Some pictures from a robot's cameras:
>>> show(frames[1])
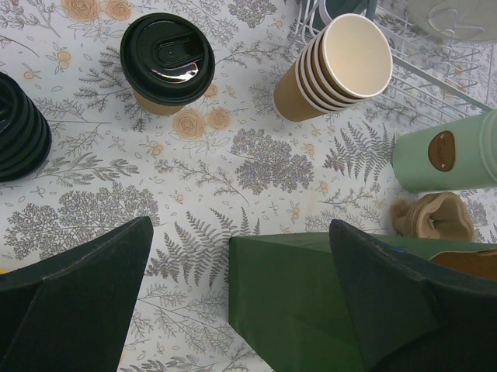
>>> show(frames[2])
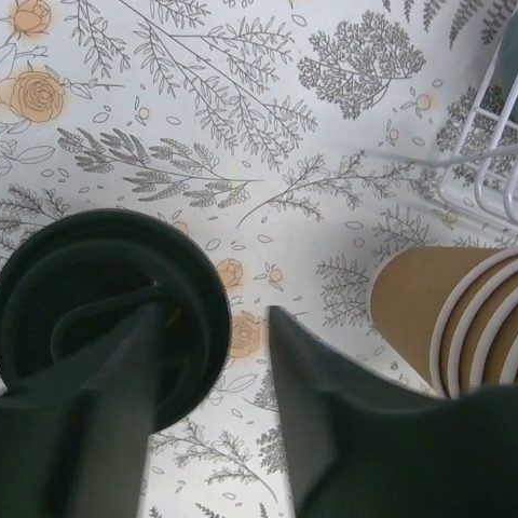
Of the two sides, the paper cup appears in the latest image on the right.
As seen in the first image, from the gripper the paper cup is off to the right.
